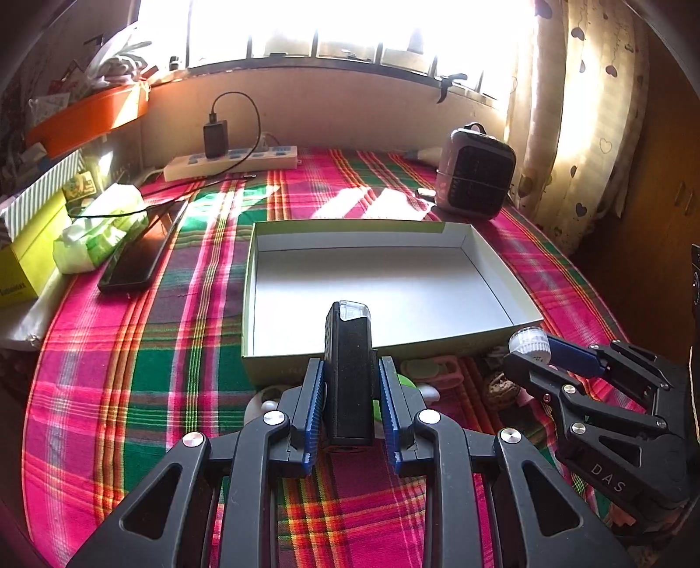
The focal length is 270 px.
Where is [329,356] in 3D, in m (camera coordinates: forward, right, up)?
(0.112, -0.009, -0.025)

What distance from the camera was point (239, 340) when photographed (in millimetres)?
187

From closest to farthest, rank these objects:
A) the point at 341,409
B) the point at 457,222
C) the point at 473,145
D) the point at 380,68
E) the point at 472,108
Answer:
the point at 341,409 < the point at 473,145 < the point at 457,222 < the point at 380,68 < the point at 472,108

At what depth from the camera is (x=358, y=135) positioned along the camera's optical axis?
53.3cm

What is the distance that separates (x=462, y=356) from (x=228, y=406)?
175 mm

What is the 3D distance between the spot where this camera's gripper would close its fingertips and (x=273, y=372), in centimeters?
5.2

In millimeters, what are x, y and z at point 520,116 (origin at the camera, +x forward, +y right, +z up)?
(416, 387, 408)

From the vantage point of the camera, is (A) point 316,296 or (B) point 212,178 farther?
(B) point 212,178

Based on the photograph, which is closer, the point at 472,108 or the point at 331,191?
the point at 331,191

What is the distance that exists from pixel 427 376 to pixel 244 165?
0.431m

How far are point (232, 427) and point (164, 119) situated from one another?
0.613 meters

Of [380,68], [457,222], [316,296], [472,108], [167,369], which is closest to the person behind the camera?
[167,369]

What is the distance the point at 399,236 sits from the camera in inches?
10.98

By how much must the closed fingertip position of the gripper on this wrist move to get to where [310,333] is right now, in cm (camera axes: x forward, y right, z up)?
(6.7, -2.9, 0.8)

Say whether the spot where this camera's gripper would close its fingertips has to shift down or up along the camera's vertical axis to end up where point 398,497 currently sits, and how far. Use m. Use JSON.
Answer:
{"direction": "down", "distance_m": 0.083}

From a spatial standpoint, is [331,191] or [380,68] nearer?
[331,191]

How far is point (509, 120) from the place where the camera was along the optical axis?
44.6cm

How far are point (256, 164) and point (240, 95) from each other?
0.661ft

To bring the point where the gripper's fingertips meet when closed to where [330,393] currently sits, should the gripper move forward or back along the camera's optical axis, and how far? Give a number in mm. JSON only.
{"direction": "back", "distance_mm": 30}

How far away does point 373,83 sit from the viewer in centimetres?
44.8

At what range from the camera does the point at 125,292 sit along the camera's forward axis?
0.649ft

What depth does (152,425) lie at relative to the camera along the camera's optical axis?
12.9 centimetres

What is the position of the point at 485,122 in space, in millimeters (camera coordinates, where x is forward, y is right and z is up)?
(536, 360, 460)

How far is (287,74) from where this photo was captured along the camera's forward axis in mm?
402

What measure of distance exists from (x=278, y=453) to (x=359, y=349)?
0.185 ft

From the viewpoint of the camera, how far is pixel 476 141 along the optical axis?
29.2 cm

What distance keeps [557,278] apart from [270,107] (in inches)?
24.21
